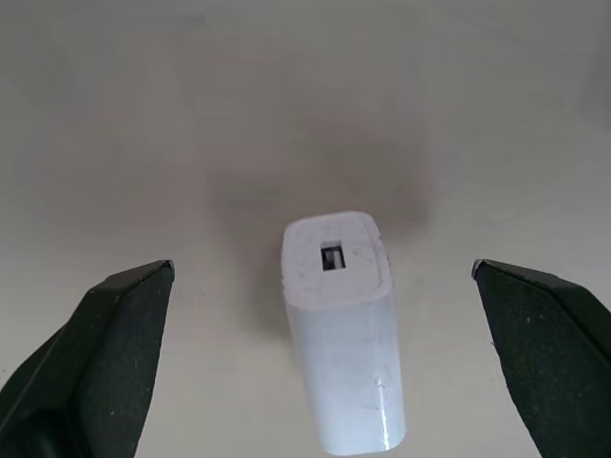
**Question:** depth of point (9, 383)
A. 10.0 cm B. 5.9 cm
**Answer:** B

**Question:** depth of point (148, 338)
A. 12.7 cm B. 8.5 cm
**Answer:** B

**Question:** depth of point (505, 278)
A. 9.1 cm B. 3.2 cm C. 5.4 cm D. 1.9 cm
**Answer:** A

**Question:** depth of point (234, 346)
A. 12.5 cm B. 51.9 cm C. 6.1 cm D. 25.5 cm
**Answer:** A

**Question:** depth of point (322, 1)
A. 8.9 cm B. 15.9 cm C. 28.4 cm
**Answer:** A

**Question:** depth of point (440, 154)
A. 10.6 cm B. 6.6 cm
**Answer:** A

